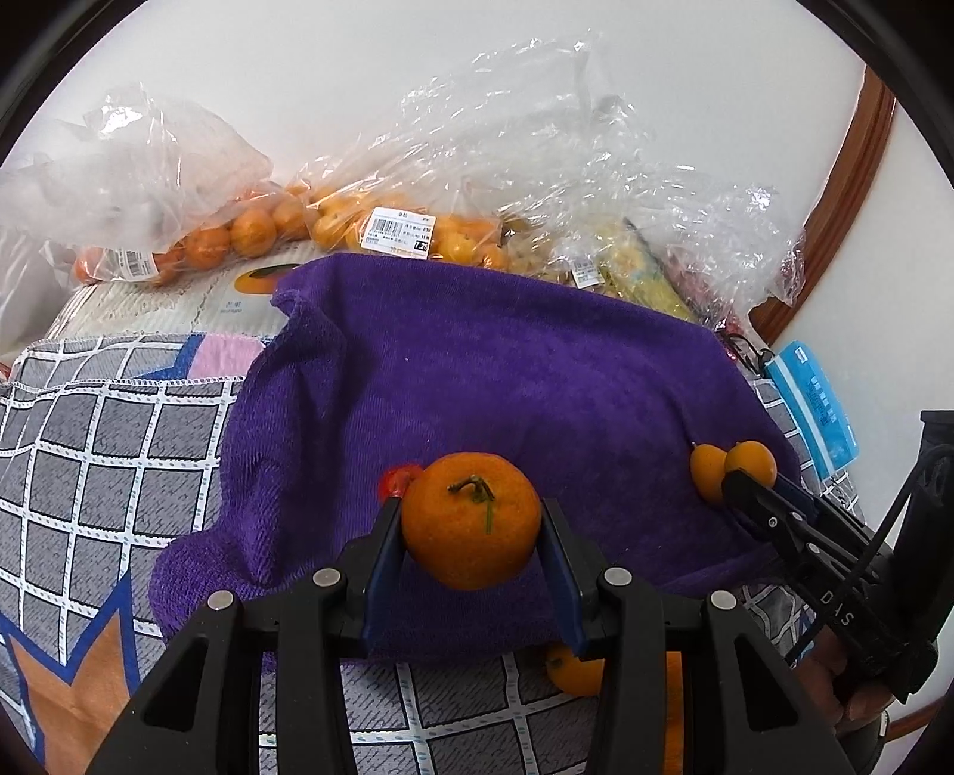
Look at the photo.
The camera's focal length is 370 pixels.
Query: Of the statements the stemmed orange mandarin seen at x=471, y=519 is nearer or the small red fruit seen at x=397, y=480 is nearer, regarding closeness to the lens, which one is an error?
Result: the small red fruit is nearer
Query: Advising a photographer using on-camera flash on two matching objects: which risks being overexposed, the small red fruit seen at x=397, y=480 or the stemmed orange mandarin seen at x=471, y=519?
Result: the stemmed orange mandarin
